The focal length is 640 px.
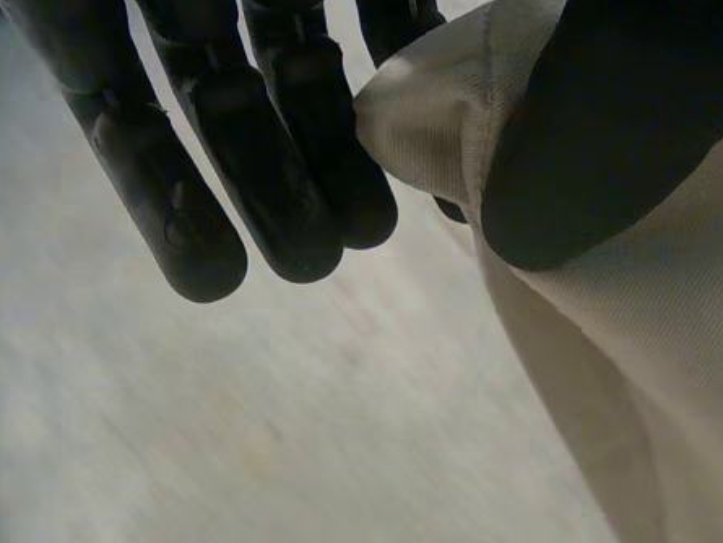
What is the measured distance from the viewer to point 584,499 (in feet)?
1.66

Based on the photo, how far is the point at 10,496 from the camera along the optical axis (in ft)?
2.06

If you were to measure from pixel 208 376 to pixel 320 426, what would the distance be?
0.431 feet

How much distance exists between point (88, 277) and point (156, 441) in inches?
8.79

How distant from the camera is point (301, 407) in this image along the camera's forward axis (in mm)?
597

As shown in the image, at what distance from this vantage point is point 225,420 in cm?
61.0

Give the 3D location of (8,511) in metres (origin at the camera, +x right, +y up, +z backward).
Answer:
(-0.346, -0.236, -0.623)

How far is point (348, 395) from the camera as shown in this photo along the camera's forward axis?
0.59 m

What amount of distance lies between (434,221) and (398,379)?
0.17 meters

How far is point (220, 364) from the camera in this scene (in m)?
0.64

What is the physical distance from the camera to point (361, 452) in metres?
0.56

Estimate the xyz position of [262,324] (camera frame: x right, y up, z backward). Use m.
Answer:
(-0.100, -0.053, -0.645)

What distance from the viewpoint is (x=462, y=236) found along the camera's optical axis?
0.63 meters

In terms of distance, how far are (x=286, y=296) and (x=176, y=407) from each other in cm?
15.4

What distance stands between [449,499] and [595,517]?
0.385ft

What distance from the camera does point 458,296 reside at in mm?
607

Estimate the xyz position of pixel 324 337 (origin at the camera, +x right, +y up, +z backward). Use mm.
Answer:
(-36, -64, -622)

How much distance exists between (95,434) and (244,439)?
163 millimetres
